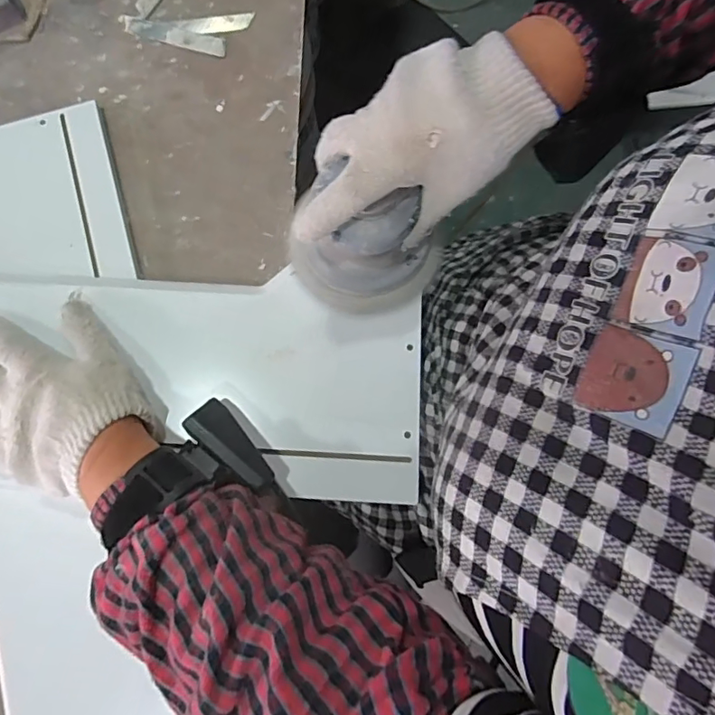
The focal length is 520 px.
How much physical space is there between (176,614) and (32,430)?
0.16 m

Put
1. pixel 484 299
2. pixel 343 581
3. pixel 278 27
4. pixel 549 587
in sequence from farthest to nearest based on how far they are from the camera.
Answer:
pixel 278 27, pixel 484 299, pixel 343 581, pixel 549 587

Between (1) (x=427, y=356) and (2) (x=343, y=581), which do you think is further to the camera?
(1) (x=427, y=356)

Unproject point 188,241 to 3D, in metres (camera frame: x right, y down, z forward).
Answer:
(-0.142, -0.098, 0.420)

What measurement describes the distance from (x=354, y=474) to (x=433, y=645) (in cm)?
14.3

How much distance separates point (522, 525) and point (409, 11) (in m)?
1.58

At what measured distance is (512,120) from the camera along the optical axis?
0.909ft

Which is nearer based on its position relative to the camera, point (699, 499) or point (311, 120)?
point (699, 499)

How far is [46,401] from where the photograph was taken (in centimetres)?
33.4

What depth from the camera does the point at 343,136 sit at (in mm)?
306

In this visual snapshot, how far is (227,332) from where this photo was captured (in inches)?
15.08

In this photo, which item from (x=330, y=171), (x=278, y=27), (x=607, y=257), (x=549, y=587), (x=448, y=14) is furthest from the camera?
(x=448, y=14)

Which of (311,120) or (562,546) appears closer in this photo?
(562,546)

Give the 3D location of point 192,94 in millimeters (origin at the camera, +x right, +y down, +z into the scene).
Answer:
(-150, -238, 438)

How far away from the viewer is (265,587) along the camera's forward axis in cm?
27.4

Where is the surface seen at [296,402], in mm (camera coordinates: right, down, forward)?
(-46, 31, 383)

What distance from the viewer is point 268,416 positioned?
0.38m

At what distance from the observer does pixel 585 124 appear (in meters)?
0.31

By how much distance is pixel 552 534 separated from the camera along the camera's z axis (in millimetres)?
197

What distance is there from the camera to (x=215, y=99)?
1.441 feet

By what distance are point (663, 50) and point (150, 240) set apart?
14.87 inches

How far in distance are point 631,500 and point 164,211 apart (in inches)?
15.35

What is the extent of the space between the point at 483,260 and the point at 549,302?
19.8cm
